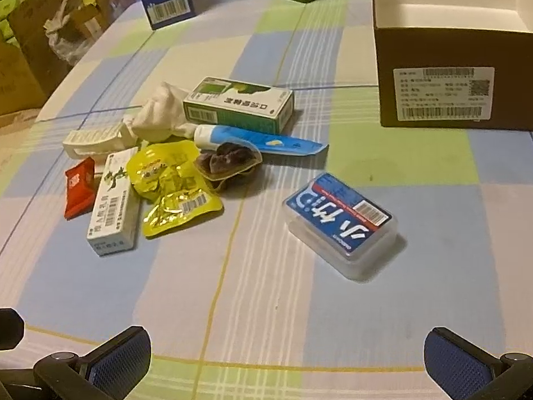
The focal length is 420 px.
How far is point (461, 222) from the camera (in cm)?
34.0
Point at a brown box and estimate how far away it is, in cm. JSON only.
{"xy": [480, 42], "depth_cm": 33.1}
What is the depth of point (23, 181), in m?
0.495
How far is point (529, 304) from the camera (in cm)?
28.0
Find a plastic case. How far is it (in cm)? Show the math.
Pixel: (349, 230)
Edge pixels: (300, 189), (384, 258)
Size in the image = sqrt((384 - 300)^2 + (258 - 189)^2) = 109 px
True size ≈ 8.9 cm
Depth = focal length * true size / size in the image = 420 * 8.9 / 109 = 34.3 cm
